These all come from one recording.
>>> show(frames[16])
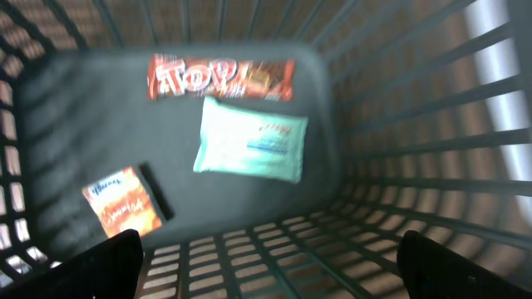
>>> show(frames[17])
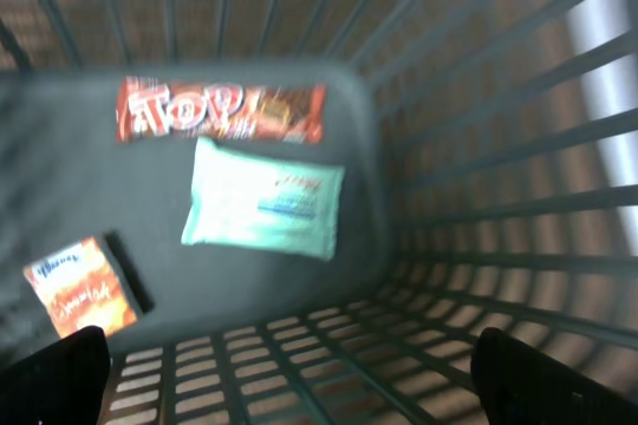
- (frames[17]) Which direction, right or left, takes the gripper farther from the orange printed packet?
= right
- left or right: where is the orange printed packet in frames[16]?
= left
